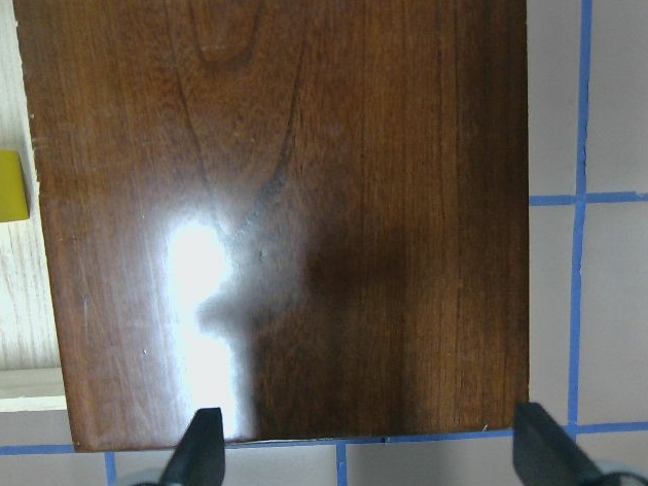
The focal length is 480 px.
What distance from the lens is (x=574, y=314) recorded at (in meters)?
0.485

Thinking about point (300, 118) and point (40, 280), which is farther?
point (40, 280)

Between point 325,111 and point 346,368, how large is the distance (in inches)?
5.47

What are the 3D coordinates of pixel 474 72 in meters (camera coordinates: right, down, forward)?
(0.077, -0.087, 0.244)

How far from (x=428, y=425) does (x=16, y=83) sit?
1.159 ft

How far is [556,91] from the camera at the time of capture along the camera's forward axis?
0.458 m

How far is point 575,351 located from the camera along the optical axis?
0.489 metres

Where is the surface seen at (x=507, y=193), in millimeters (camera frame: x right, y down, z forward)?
(97, -26, 252)

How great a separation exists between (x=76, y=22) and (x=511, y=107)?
225 millimetres

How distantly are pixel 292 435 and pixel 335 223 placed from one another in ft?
0.400

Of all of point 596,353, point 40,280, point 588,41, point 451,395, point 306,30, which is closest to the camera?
point 306,30

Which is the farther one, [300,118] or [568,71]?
[568,71]

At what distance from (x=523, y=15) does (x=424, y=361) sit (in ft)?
0.617

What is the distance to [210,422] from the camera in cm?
13.5

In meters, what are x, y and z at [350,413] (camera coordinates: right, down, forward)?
(0.015, 0.096, 0.268)

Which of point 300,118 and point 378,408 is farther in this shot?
point 378,408

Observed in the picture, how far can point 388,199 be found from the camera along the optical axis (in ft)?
0.829

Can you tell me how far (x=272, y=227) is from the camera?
25.4 cm

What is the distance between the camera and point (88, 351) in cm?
26.2

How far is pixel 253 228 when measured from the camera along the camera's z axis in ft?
0.834

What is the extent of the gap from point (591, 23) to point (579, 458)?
468 millimetres

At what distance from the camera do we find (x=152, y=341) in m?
0.261

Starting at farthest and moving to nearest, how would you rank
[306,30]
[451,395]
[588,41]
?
[588,41], [451,395], [306,30]
